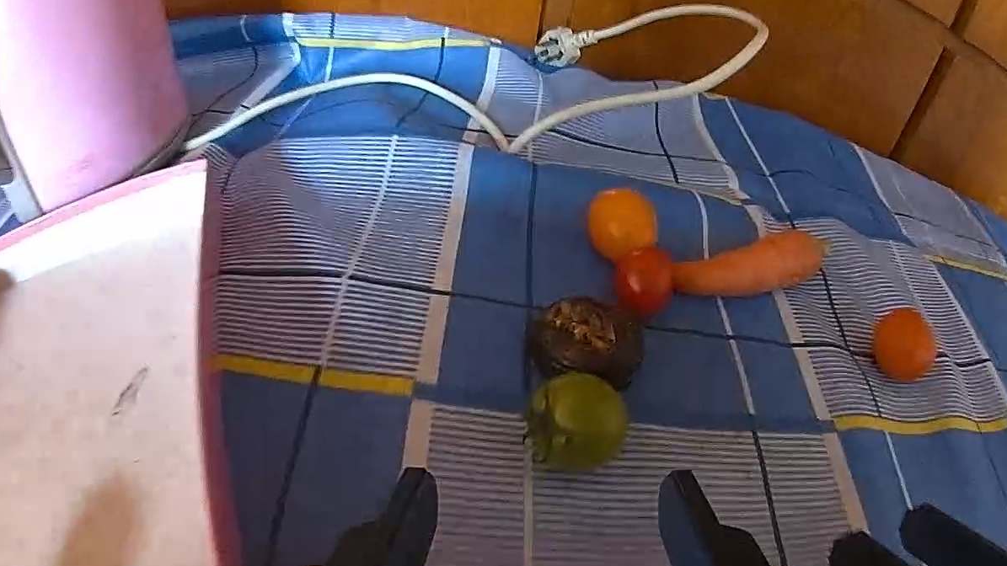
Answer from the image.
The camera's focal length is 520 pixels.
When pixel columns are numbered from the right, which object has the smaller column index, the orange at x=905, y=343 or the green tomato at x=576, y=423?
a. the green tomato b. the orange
b
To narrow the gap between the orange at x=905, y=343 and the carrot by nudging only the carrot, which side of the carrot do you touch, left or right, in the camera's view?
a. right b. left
b
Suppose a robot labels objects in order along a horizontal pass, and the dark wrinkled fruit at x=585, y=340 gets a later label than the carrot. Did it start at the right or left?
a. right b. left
a
